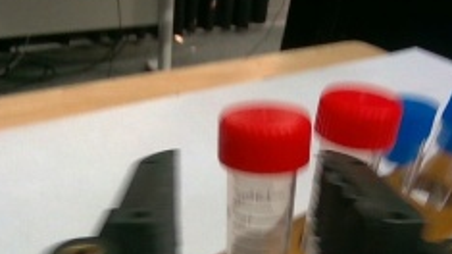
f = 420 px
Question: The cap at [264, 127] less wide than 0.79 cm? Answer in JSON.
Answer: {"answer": false}

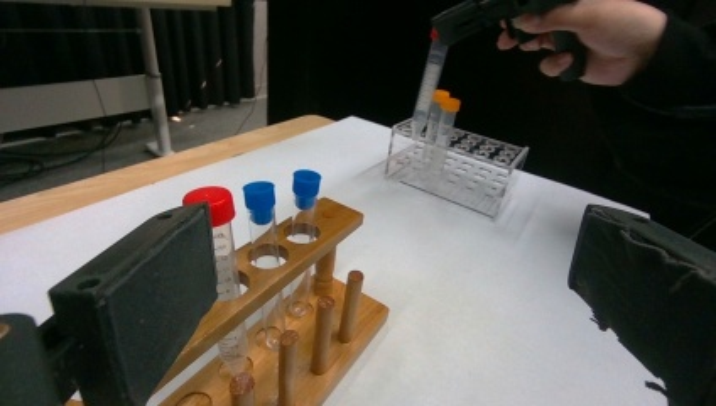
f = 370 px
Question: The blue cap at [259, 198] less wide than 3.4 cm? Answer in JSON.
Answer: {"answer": true}

